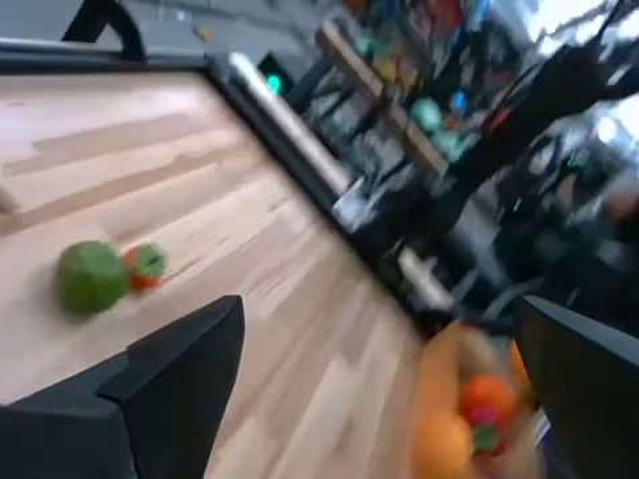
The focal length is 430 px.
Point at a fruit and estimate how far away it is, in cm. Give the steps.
Location: (92, 284)
Edges: (91, 241), (91, 313)
Apparent span = 313 - 241 = 72 px
Real span: about 5.0 cm
Distance = focal length * real span / apparent span = 430 * 5.0 / 72 = 29.9 cm
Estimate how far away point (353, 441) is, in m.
0.438
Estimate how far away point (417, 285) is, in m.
0.715
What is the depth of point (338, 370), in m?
0.487
